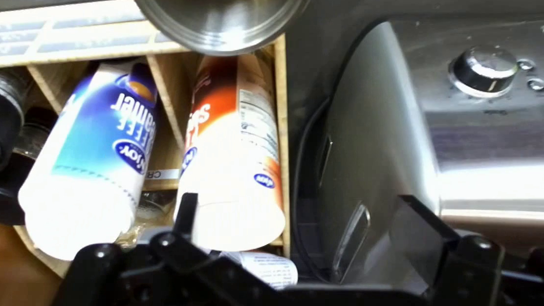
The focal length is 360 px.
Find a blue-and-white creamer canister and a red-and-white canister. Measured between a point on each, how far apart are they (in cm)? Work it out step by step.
Blue-and-white creamer canister: at (89, 155), depth ~ 23.6 cm
Red-and-white canister: at (234, 189), depth ~ 22.3 cm
Difference in the image plane ~ 9.8 cm
Depth difference = 23.6 - 22.3 = 1.3 cm
Straight-line distance = sqrt(difference in the image plane**2 + depth difference**2) = sqrt(9.8**2 + 1.3**2) = 9.9 cm
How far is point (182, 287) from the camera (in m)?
0.10
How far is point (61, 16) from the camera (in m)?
0.32
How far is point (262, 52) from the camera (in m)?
0.34
